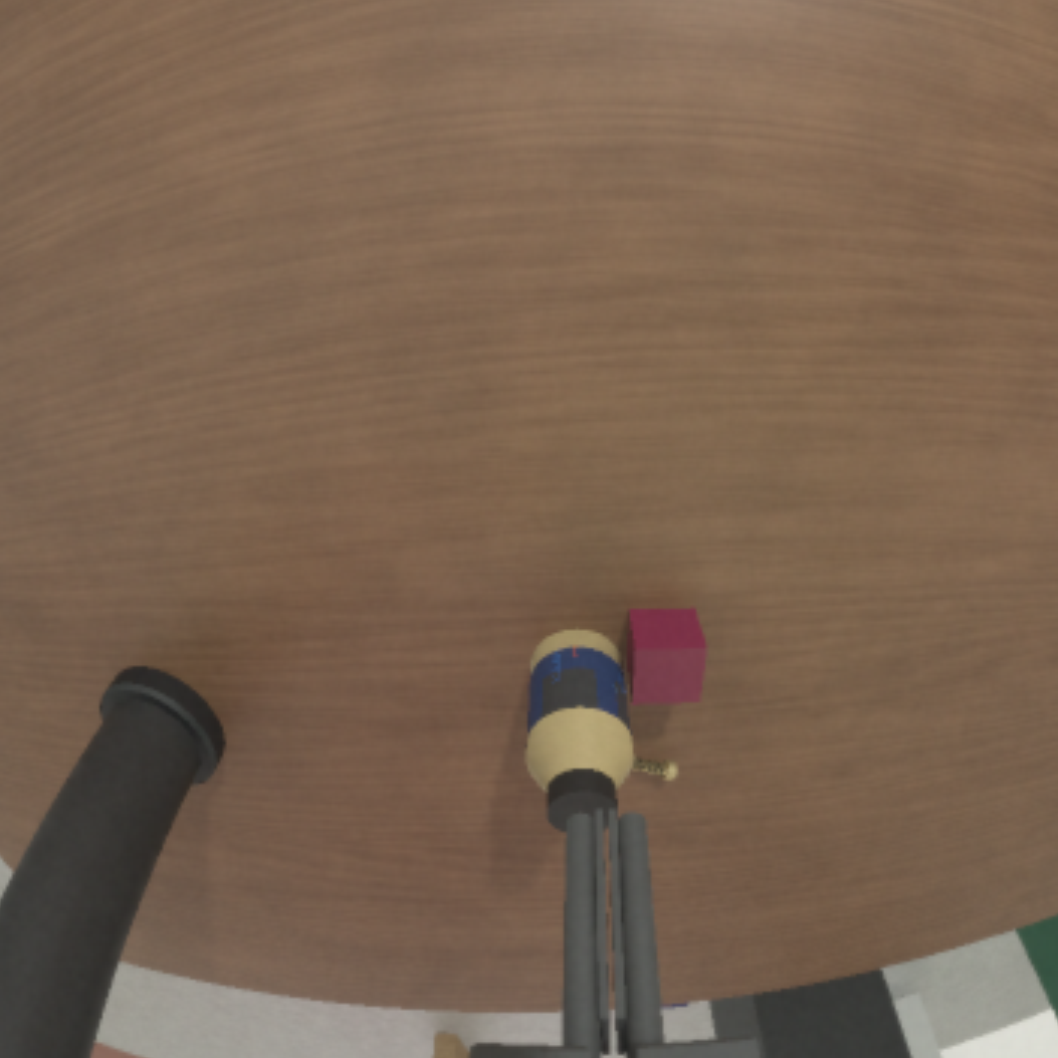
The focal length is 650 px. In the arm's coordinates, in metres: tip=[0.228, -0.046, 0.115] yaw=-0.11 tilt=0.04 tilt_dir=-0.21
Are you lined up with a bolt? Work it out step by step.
Bolt: pixel (655, 767)
Where the gripper would land: (580, 453)
Error right in the picture ≈ 0.037 m
Error up in the picture ≈ -0.193 m
Picture right, in the arm's axes = (cos(yaw), sin(yaw)) = (cos(-0.11), sin(-0.11)) = (0.994, -0.110)
Picture up, in the arm's axes = (-sin(yaw), cos(yaw)) = (0.110, 0.994)
Move = error right × picture right + error up × picture up = 0.037 × (0.994, -0.110) + (-0.193) × (0.110, 0.994) = (0.016, -0.196) m
Target = tip + move = (0.228, -0.046) + (0.016, -0.196) = (0.244, -0.242) m
Distance to move = √(0.016² + (-0.196)²) = 0.197 m
Lined up (within 0.02 m)? 0.197 ≥ 0.02, so no
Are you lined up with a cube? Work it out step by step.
Cube: pixel (664, 655)
Where the gripper would land: (580, 453)
Error right in the picture ≈ 0.036 m
Error up in the picture ≈ -0.088 m
Picture right, in the arm's axes = (cos(yaw), sin(yaw)) = (cos(-0.11), sin(-0.11)) = (0.994, -0.110)
Picture up, in the arm's axes = (-sin(yaw), cos(yaw)) = (0.110, 0.994)
Move = error right × picture right + error up × picture up = 0.036 × (0.994, -0.110) + (-0.088) × (0.110, 0.994) = (0.026, -0.091) m
Target = tip + move = (0.228, -0.046) + (0.026, -0.091) = (0.254, -0.137) m
Distance to move = √(0.026² + (-0.091)²) = 0.095 m
Lined up (within 0.02 m)? 0.095 ≥ 0.02, so no
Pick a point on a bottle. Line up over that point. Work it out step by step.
Bottle: pixel (577, 724)
Where the gripper would land: (580, 453)
Error right in the picture ≈ -0.007 m
Error up in the picture ≈ -0.094 m
Picture right, in the arm's axes = (cos(yaw), sin(yaw)) = (cos(-0.11), sin(-0.11)) = (0.994, -0.110)
Picture up, in the arm's axes = (-sin(yaw), cos(yaw)) = (0.110, 0.994)
Move = error right × picture right + error up × picture up = -0.007 × (0.994, -0.110) + (-0.094) × (0.110, 0.994) = (-0.017, -0.093) m
Target = tip + move = (0.228, -0.046) + (-0.017, -0.093) = (0.211, -0.139) m
Distance to move = √((-0.017)² + (-0.093)²) = 0.095 m
Lined up to begin with (within 0.02 m)? 0.095 ≥ 0.02, so no
